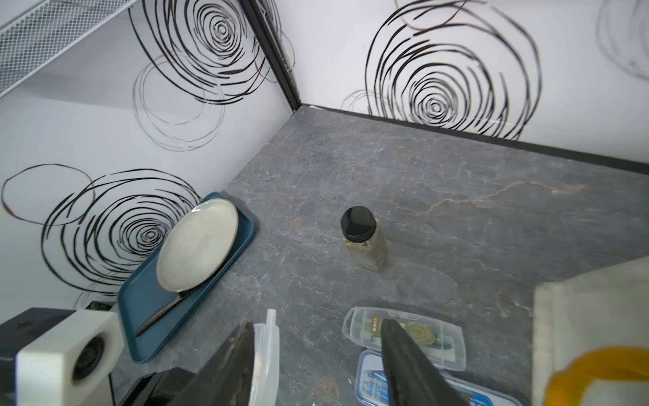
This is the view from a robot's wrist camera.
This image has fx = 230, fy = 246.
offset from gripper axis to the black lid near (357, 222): 4.6 cm right; 5.5 cm down
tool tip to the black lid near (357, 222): 18.8 cm
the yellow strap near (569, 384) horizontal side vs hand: right
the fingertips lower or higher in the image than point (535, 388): higher
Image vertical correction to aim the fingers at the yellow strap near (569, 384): down
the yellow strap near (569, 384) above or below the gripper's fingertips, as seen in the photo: below
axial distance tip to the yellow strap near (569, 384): 2.7 cm
